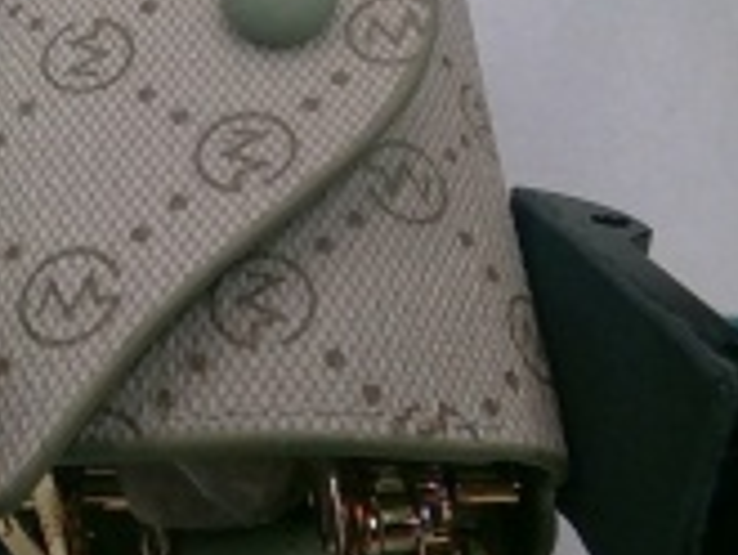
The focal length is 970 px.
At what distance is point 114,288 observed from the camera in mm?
68

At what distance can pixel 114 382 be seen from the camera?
0.066 metres

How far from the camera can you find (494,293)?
0.081 meters

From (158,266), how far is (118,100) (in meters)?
0.015

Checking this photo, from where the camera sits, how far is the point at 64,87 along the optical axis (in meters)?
0.075

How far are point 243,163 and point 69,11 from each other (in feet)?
0.072

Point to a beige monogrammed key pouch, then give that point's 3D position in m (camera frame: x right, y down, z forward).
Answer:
(239,140), at (-0.010, -0.010, 0.072)

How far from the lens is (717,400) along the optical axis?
7.3 cm

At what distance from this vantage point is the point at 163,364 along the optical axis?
6.8 cm

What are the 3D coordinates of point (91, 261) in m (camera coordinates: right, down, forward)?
(-0.020, -0.001, 0.069)

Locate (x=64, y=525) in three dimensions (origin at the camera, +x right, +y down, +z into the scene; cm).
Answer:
(-2.5, 2.0, 7.6)

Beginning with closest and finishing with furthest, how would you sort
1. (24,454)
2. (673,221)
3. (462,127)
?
1. (24,454)
2. (462,127)
3. (673,221)

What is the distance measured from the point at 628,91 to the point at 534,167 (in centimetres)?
2.4

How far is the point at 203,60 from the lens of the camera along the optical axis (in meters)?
0.075

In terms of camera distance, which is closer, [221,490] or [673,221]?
[221,490]

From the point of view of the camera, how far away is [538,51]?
6.95 inches

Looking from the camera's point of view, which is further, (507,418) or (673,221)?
(673,221)
